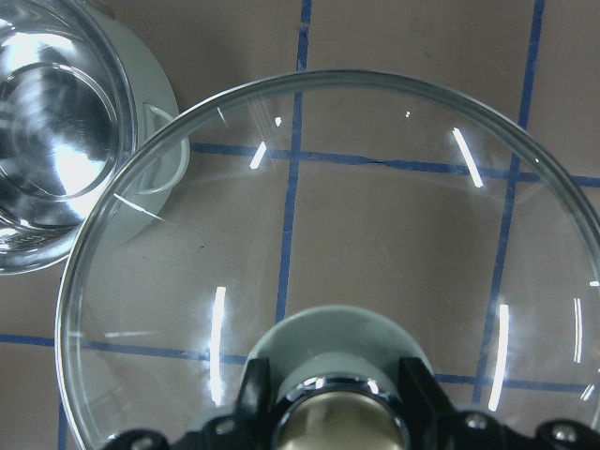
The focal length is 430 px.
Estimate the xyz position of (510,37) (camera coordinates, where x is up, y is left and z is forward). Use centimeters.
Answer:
(19.1, -21.1, 44.5)

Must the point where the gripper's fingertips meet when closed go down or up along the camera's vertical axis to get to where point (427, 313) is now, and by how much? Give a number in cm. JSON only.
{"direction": "down", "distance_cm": 4.3}

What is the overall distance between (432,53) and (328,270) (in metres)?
0.254

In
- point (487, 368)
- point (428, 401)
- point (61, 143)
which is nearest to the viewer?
point (428, 401)

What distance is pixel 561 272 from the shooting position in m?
0.478

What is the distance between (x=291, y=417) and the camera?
0.125 meters

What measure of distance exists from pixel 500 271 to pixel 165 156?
405 mm

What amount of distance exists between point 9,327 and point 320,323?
0.493 metres

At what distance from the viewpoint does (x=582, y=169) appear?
464 millimetres

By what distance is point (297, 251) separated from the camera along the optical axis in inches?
18.94

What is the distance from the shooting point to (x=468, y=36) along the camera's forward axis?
44.6 cm

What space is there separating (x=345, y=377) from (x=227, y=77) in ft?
1.284

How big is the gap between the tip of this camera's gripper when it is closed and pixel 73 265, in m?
0.129

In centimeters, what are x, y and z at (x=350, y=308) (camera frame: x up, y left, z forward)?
(-3.3, -1.7, 16.4)

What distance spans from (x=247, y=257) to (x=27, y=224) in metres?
0.219

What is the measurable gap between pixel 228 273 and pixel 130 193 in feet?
0.959

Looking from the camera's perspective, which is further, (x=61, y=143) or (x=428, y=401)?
(x=61, y=143)

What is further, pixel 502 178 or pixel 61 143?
pixel 502 178

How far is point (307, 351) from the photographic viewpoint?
0.152 meters

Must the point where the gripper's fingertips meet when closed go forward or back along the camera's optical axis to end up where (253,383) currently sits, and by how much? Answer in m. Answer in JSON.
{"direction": "back", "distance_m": 0.024}

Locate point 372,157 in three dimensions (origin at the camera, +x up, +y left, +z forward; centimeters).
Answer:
(7.0, -7.2, 46.6)

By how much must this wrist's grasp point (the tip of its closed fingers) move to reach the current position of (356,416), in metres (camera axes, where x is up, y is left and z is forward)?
(0.005, -0.004, -0.037)

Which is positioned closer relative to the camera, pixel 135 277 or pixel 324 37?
pixel 324 37

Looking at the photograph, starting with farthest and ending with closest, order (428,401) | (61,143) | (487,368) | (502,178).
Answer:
(487,368) > (502,178) > (61,143) > (428,401)

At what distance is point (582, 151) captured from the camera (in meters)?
0.461

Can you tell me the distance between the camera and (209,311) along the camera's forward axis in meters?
0.496

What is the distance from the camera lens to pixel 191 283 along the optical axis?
0.490m
